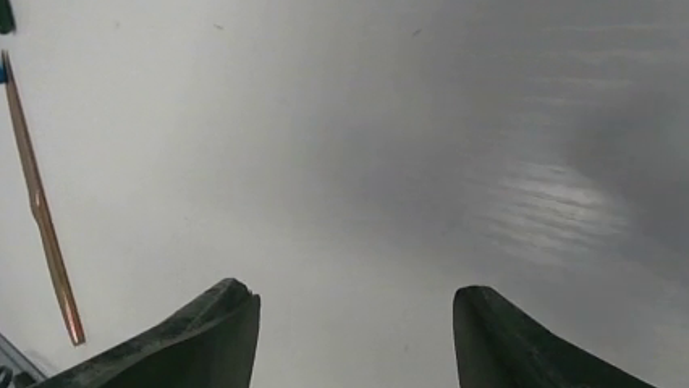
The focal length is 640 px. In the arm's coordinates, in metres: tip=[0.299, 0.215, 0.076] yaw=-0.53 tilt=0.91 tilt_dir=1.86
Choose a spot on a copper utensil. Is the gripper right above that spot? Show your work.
Copper utensil: at (42, 212)
Spot straight below the gripper: (503, 229)
Error right in the picture ≈ -0.370 m
Error up in the picture ≈ -0.073 m (as if seen from straight overhead; perspective puts the point's pixel above the landing spot)
Picture right, in the arm's axes = (cos(yaw), sin(yaw)) = (cos(-0.53), sin(-0.53)) = (0.863, -0.506)
Picture up, in the arm's axes = (-sin(yaw), cos(yaw)) = (0.506, 0.863)
Move = error right * picture right + error up * picture up = -0.370 * (0.863, -0.506) + (-0.073) * (0.506, 0.863) = (-0.356, 0.124) m
Target = tip + move = (0.299, 0.215) + (-0.356, 0.124) = (-0.057, 0.339) m
Length of the move = sqrt((-0.356)^2 + 0.124^2) = 0.377 m
Lined up (within 0.02 m)? 0.377 >= 0.02, so no
